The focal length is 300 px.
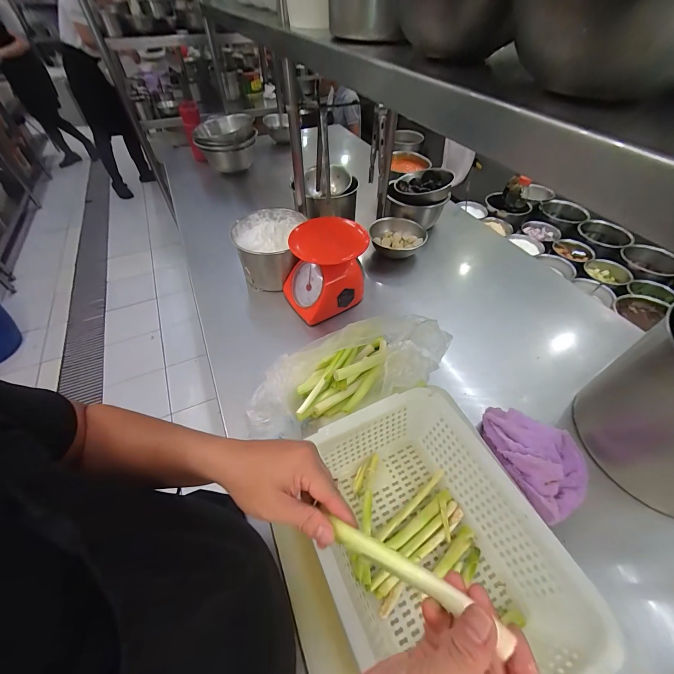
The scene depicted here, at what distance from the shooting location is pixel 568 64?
18.3cm

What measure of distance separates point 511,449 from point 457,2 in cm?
52.2

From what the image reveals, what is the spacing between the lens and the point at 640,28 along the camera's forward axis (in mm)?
158

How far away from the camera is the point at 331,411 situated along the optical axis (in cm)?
48.7

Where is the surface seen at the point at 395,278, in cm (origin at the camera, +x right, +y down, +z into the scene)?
(15.8, -15.8, 82.9)

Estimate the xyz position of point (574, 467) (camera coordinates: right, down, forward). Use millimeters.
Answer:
(372, 205, 477)

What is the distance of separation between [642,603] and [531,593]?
1.125 feet

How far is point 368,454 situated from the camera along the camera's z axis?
464 mm

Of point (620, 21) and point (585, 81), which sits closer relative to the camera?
point (620, 21)

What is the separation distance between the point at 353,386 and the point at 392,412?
0.276 feet

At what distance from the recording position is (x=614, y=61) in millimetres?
170

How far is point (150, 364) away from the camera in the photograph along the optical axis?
175.9 cm

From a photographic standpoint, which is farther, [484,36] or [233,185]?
[233,185]

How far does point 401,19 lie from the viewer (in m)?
0.311

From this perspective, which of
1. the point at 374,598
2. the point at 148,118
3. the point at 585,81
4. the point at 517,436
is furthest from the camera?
the point at 148,118

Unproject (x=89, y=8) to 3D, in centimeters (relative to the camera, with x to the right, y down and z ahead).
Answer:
(-113.3, -150.4, 139.8)

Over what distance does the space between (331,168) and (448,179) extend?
348mm

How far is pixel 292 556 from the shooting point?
415 mm

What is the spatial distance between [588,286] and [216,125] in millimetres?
1383

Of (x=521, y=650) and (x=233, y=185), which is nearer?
(x=521, y=650)

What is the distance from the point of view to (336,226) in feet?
2.142

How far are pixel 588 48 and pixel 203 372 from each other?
1.822 m

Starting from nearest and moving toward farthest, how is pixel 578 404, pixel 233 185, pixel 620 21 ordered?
pixel 620 21 → pixel 578 404 → pixel 233 185
